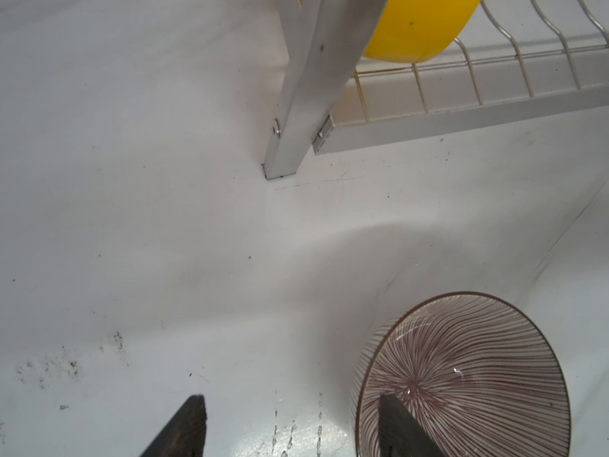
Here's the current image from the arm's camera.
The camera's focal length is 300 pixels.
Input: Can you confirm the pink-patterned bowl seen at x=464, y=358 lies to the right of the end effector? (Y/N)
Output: Y.
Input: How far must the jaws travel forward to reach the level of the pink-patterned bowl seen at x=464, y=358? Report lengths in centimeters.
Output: 7.2 centimeters.
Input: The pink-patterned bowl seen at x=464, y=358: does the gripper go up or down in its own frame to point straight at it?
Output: Down.
